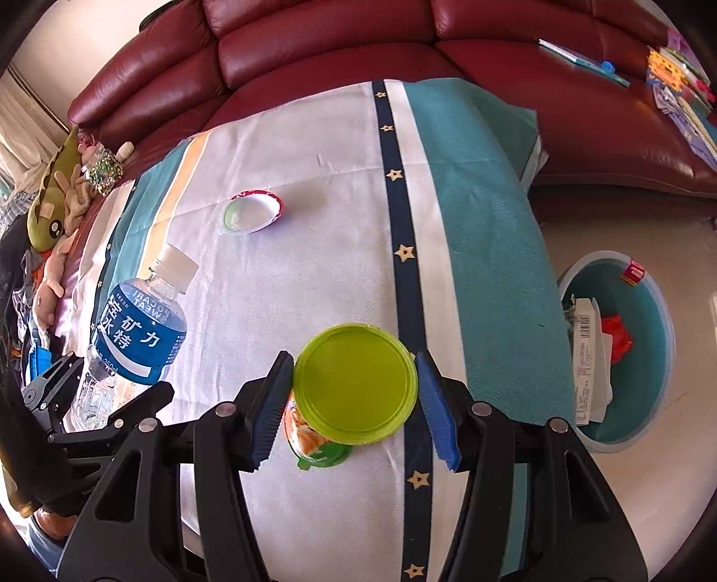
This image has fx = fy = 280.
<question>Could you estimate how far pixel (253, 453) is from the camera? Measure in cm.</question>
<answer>approximately 6 cm</answer>
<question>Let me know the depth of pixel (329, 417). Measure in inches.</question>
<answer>approximately 4 in</answer>
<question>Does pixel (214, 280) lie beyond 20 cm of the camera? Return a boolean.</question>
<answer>true</answer>
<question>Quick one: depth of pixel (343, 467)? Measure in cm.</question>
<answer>approximately 17 cm</answer>
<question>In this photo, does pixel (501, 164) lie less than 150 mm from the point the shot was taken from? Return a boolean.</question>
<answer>false</answer>
